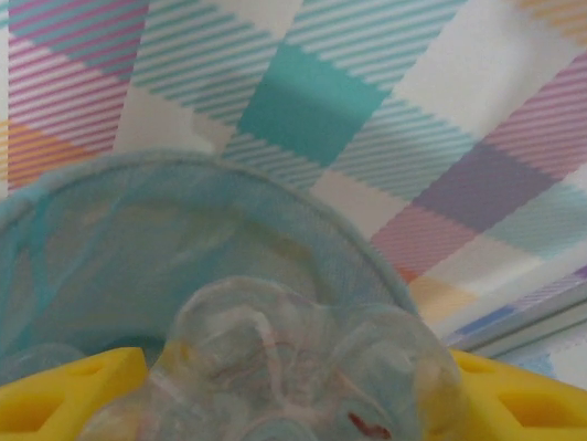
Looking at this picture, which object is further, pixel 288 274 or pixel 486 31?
pixel 288 274

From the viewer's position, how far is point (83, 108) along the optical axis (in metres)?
0.340

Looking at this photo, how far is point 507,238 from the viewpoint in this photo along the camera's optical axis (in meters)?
0.441

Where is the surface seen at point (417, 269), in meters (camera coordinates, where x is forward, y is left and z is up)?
(0.490, -0.137, -0.054)

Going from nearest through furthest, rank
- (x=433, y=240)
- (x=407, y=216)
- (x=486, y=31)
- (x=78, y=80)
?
1. (x=486, y=31)
2. (x=78, y=80)
3. (x=407, y=216)
4. (x=433, y=240)

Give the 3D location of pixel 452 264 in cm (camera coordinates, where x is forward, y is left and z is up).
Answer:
(47.9, -17.2, -4.8)

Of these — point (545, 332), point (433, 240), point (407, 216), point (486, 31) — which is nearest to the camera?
point (486, 31)

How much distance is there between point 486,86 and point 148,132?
263 millimetres

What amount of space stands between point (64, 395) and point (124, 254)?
0.231m

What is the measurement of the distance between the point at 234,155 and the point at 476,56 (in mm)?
198

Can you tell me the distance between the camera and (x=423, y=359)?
0.076 meters

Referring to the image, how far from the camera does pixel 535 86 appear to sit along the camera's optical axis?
30.8cm

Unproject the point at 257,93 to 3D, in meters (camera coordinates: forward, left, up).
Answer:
(0.323, 0.027, 0.096)

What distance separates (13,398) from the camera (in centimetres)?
6.9

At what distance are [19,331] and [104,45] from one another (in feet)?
0.649

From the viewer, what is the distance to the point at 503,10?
0.268 m

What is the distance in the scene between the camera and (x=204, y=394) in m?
0.072

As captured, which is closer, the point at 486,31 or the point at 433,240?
the point at 486,31

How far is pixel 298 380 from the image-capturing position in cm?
7.4

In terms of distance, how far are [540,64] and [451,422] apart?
0.294m

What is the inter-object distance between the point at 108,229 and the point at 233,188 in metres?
0.083

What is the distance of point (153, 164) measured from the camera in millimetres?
256

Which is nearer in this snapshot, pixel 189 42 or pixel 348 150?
pixel 189 42
